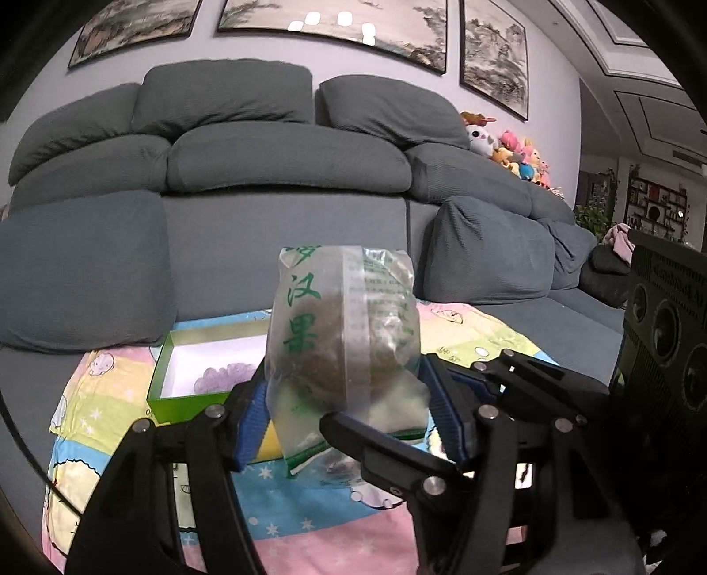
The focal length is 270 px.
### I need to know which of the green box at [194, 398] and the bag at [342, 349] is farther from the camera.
The green box

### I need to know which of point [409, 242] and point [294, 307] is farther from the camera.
Point [409, 242]

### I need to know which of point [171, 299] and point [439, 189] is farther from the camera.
Point [439, 189]

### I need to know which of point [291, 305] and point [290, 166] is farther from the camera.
Point [290, 166]

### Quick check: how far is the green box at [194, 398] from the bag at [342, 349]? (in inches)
10.8 inches

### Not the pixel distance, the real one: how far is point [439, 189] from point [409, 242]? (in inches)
7.7 inches

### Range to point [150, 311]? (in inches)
16.6 inches

